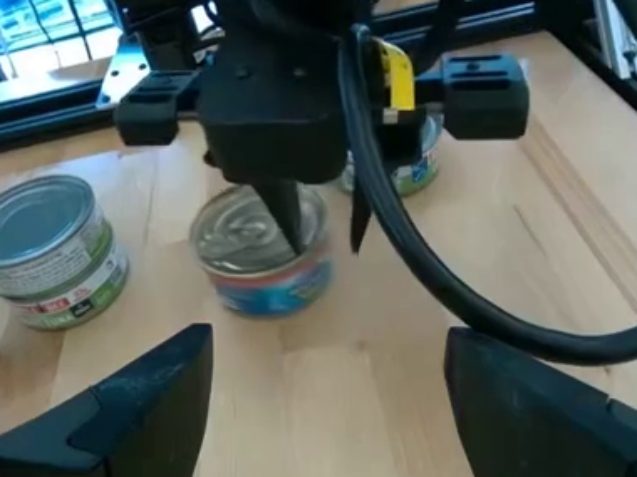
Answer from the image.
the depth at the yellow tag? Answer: 0.188 m.
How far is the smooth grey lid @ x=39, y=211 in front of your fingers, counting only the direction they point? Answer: 0.233 m.
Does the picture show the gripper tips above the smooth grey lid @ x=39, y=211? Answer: No.
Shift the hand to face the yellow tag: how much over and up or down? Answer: Right by 0.031 m; up by 0.047 m.
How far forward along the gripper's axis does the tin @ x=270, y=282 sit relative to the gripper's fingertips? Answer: 0.182 m.
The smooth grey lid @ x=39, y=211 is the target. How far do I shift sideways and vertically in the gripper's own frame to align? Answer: Left by 0.164 m; down by 0.035 m.
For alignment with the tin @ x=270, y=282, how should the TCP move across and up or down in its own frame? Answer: Left by 0.017 m; down by 0.061 m.
